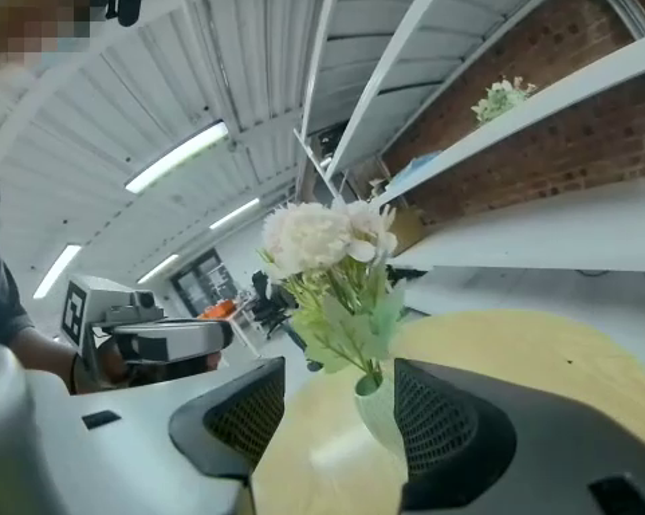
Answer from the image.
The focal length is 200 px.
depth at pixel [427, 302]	1.4 m
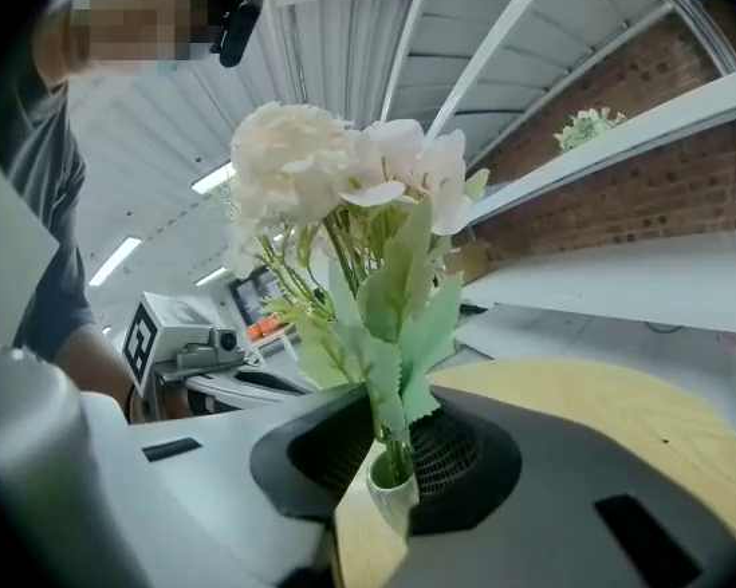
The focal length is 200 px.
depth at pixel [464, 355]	1.5 m
